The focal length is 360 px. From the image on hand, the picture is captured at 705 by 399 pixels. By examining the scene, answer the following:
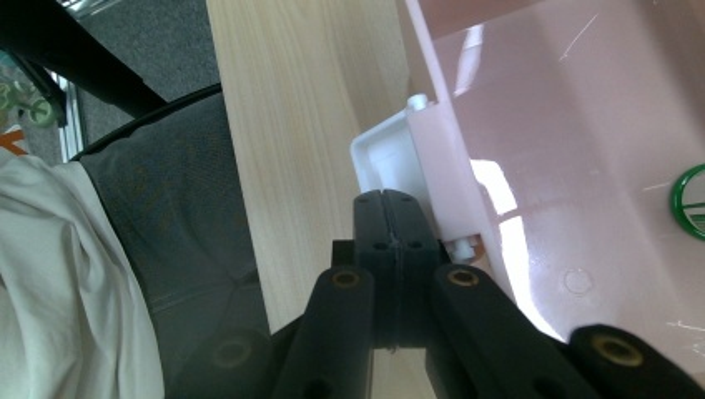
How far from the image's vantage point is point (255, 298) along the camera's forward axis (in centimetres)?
35.0

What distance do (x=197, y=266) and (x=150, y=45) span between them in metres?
1.07

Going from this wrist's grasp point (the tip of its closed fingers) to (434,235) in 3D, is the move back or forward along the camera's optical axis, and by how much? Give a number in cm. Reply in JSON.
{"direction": "back", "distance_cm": 2.2}

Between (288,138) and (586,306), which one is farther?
(288,138)

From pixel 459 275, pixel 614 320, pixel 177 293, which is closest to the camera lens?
pixel 459 275

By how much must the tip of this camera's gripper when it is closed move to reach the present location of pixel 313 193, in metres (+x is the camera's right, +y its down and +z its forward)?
(-0.033, -0.010, 0.115)

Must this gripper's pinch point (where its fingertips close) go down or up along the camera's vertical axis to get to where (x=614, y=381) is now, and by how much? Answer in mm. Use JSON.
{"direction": "down", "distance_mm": 20}

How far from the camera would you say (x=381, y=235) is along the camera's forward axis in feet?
0.29

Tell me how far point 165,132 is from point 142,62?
0.98 metres

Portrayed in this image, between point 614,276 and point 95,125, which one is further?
point 95,125

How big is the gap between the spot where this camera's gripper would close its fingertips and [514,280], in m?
0.12

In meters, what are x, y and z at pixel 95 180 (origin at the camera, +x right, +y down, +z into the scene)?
(-0.238, -0.017, 0.334)

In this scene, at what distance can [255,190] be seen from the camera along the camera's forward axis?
0.24 meters

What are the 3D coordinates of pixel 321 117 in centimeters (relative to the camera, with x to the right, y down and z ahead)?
(-1.9, -5.3, 23.3)

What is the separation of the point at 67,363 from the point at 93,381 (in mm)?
28

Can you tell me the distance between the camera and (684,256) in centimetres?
17.7

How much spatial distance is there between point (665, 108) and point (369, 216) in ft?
0.61

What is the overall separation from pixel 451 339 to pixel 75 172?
398 millimetres

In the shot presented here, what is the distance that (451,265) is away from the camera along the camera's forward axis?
7.8 cm

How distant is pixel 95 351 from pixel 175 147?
0.18 metres

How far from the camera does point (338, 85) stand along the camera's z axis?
0.764 feet

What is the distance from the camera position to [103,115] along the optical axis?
114.3cm

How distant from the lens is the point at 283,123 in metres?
0.24

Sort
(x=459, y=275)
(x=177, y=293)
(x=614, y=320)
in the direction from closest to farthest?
(x=459, y=275), (x=614, y=320), (x=177, y=293)

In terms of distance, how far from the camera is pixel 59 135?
1.17m

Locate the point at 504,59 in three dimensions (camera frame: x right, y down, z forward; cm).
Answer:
(8.8, -8.0, 20.6)

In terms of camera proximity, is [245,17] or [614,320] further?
[245,17]
